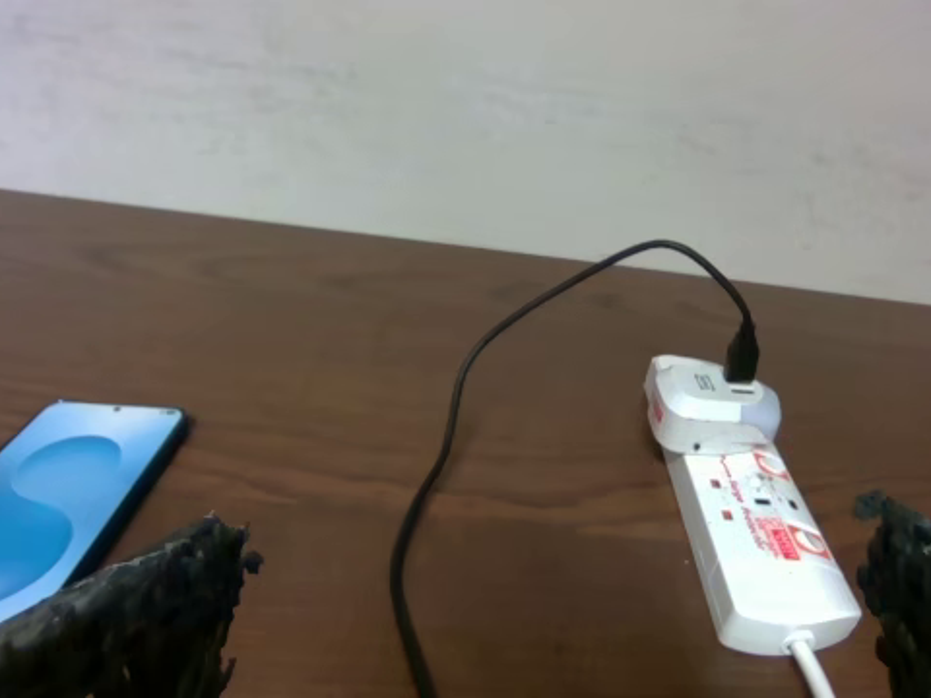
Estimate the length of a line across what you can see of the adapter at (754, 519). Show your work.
Physical size ≈ 6.0 cm
Edges: (690, 544), (803, 501)
Size in pixels = √((803 − 690)² + (544 − 501)²) = 121 px
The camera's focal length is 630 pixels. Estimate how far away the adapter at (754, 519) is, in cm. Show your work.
Depth = focal length × physical size / size in pixels = 630 × 6.0 / 121 = 31.2 cm
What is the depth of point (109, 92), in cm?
52.5
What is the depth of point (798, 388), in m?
0.461
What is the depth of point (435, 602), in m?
0.272
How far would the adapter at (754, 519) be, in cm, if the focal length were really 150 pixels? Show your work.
Depth = focal length × physical size / size in pixels = 150 × 6.0 / 121 = 7.4 cm
